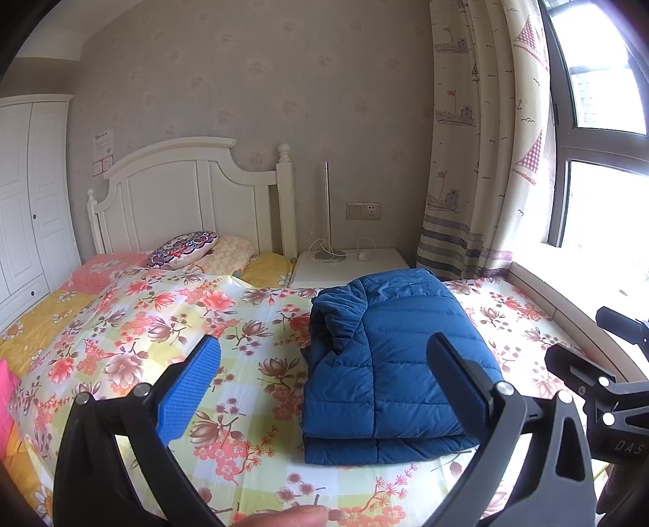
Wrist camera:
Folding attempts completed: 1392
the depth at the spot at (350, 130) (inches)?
It's about 42.7 inches away.
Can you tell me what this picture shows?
It shows a bright bedroom where black robot gripper arms reach over a flower-patterned bed with a folded, quilted item on it.
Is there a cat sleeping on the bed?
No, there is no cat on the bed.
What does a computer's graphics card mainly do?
It mainly produces the images that are shown on the screen.
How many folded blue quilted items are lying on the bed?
Just one.
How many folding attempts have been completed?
1392 folding attempts have been completed.
